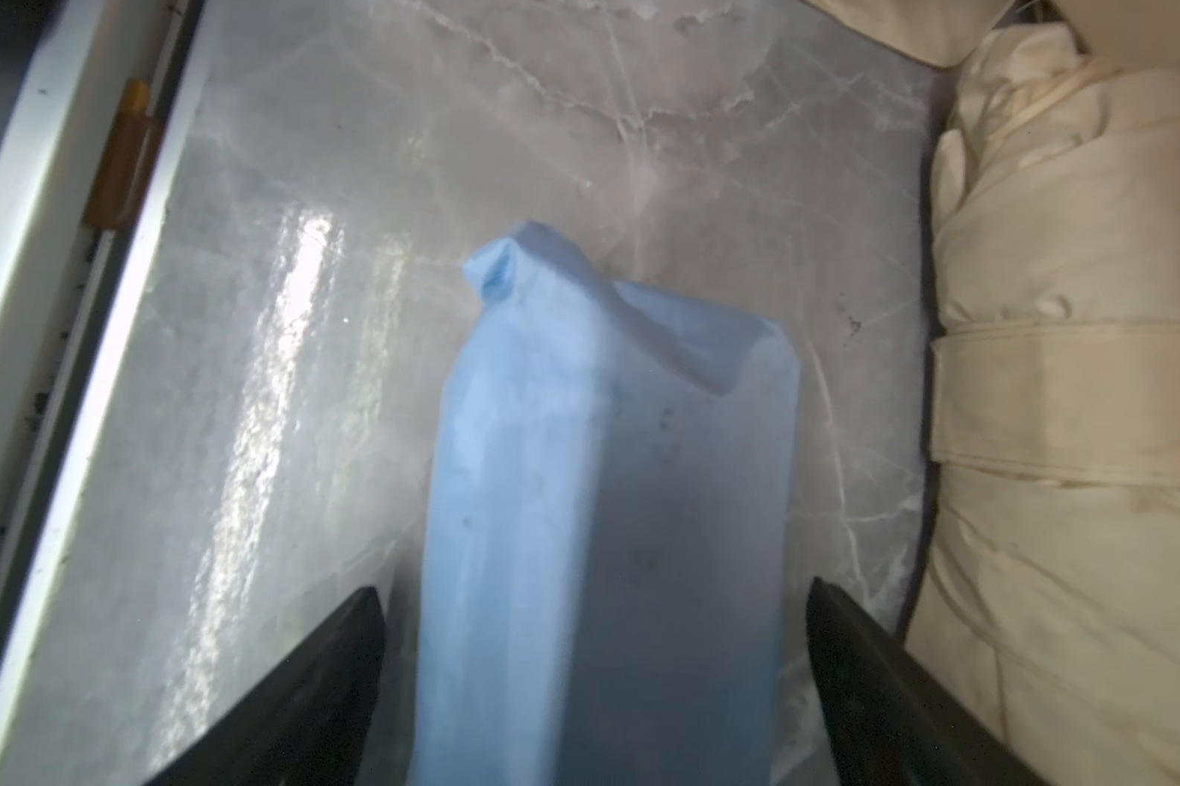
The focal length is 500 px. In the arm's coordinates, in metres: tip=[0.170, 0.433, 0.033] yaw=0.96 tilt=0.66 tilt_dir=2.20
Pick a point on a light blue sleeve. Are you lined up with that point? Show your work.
Light blue sleeve: at (596, 669)
Going straight down, the gripper lands at: (604, 618)
Gap right in the picture: about -0.006 m
Gap up in the picture: about 0.000 m
Picture right, in the arm's axes = (cos(yaw), sin(yaw)) = (cos(0.96), sin(0.96)) = (0.574, 0.819)
Picture up, in the arm's axes = (-sin(yaw), cos(yaw)) = (-0.819, 0.574)
Move = gap right * picture right + gap up * picture up = -0.006 * (0.574, 0.819) + 0.000 * (-0.819, 0.574) = (-0.003, -0.005) m
New position = tip + move = (0.170, 0.433) + (-0.003, -0.005) = (0.167, 0.428) m
Distance to move = sqrt((-0.003)^2 + (-0.005)^2) = 0.006 m
Lined up (within 0.02 m)? 0.006 < 0.02, so yes
